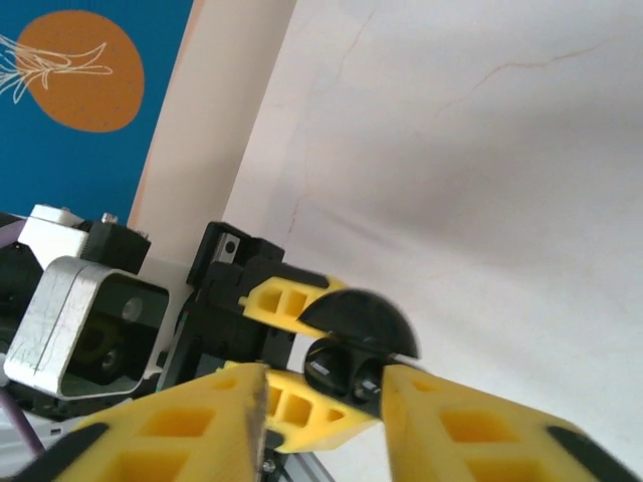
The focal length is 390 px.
Depth-wise, the spot at (99, 177) exceeds the spot at (620, 364) by 37.6 centimeters.
Judging by eye, the spot at (94, 460) is 5.4 centimeters from the camera.
Looking through the camera, the spot at (502, 157) is about 31.5 centimeters away.
The distance of the spot at (99, 177) from the spot at (620, 364) is about 66.6 centimeters.
From the viewpoint of this photo, the spot at (270, 248) is 21.0 centimeters away.
